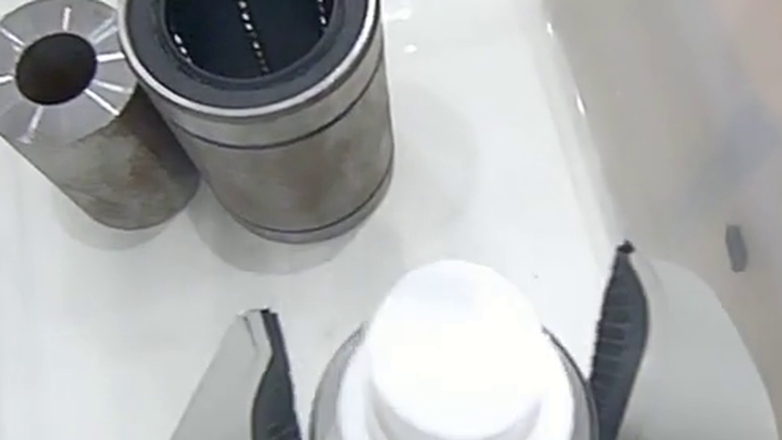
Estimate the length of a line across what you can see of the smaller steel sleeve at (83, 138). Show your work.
Real size ≈ 5.8 cm
Endpoints: (19, 9), (129, 229)
Size in the image = sqrt((129 - 19)^2 + (229 - 9)^2) = 246 px
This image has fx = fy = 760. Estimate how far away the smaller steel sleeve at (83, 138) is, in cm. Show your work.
Depth = focal length * real size / size in the image = 760 * 5.8 / 246 = 17.9 cm
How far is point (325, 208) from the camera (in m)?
0.19
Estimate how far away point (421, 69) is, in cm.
22.4
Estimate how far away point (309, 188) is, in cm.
17.5
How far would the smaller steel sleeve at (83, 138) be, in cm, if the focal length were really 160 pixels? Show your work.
Depth = focal length * real size / size in the image = 160 * 5.8 / 246 = 3.8 cm
